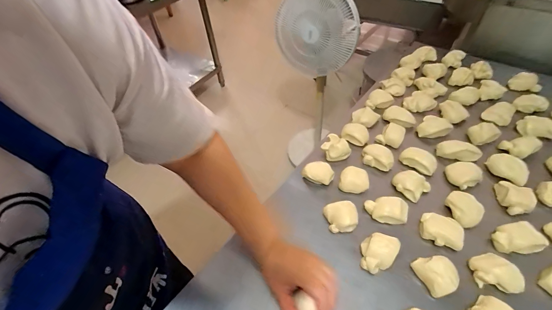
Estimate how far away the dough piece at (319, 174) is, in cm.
60.0
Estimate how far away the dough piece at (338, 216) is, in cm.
52.4
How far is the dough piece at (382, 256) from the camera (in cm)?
47.6
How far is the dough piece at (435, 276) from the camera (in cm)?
45.0
